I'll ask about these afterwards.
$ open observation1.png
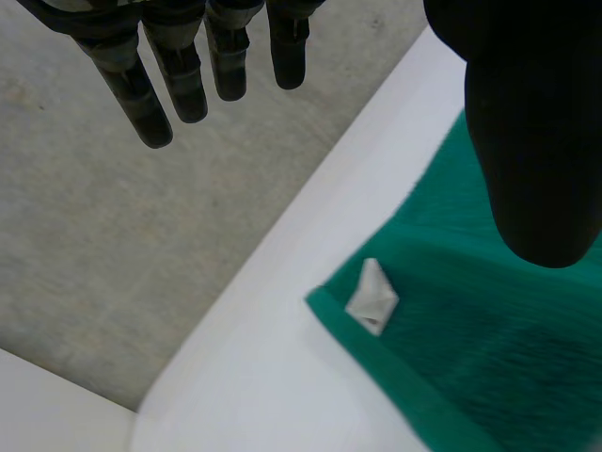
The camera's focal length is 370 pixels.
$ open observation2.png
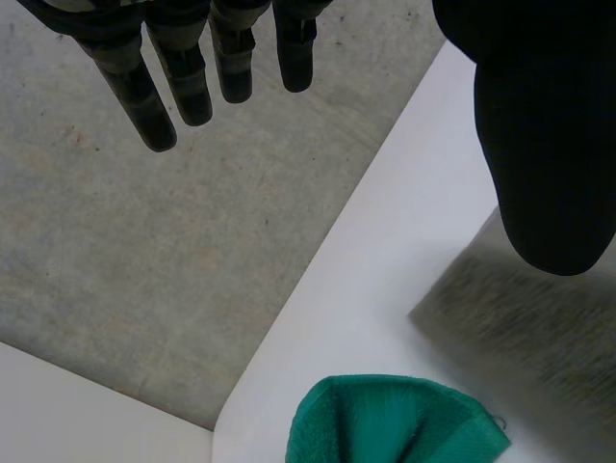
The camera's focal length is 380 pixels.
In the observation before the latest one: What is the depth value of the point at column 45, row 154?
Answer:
around 52.9 cm
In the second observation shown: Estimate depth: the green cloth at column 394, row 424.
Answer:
around 21.6 cm
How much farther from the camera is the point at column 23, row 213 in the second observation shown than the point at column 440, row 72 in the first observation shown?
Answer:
9.8 cm
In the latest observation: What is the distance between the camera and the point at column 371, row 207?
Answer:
around 52.8 cm
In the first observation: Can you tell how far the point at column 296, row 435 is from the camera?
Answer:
around 25.2 cm
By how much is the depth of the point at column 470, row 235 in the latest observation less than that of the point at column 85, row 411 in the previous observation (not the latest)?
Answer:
23.6 cm
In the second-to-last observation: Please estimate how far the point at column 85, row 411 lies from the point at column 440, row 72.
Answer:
around 67.7 cm
